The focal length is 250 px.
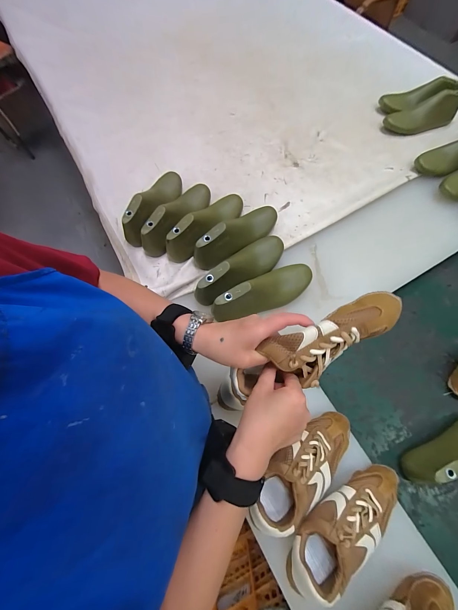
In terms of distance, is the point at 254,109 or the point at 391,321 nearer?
the point at 391,321

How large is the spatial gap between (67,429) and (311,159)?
88.8cm

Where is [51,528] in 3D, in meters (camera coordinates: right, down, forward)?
(-0.095, 0.119, 0.133)

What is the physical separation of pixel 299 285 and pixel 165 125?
27.34 inches

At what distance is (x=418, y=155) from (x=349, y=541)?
950 mm

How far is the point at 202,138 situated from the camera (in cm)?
78.5

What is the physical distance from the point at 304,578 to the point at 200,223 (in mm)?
637

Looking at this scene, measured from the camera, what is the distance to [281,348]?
0.301m

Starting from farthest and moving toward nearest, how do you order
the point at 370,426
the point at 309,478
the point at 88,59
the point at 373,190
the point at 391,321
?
the point at 88,59
the point at 373,190
the point at 370,426
the point at 309,478
the point at 391,321

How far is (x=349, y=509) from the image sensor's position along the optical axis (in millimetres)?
394

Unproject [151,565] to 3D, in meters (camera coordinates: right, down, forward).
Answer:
(-0.050, 0.169, 0.161)

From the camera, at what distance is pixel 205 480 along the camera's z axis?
252mm

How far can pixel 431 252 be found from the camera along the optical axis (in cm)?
66.2

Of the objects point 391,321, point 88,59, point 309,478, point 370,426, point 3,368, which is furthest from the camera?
point 88,59

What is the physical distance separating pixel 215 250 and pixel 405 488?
612 millimetres

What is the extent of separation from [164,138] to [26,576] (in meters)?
0.959

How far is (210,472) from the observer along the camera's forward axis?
0.828 feet

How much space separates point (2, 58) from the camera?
53.68 inches

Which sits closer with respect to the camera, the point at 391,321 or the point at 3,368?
the point at 3,368

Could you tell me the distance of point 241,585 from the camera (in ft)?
2.012

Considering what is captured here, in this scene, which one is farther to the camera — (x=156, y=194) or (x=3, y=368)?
(x=156, y=194)

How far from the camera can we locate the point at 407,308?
0.619m

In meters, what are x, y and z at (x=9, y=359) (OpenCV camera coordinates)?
(-0.122, 0.030, 0.139)
